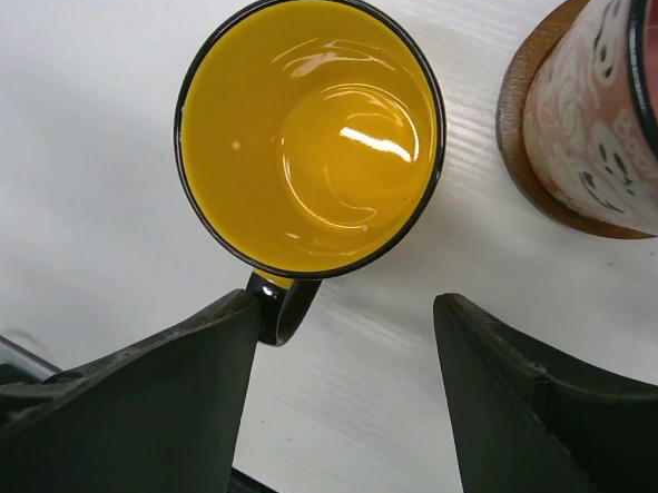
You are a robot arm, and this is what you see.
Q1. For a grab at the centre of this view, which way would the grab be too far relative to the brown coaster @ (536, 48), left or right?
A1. left

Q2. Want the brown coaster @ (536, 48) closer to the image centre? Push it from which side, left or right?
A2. right

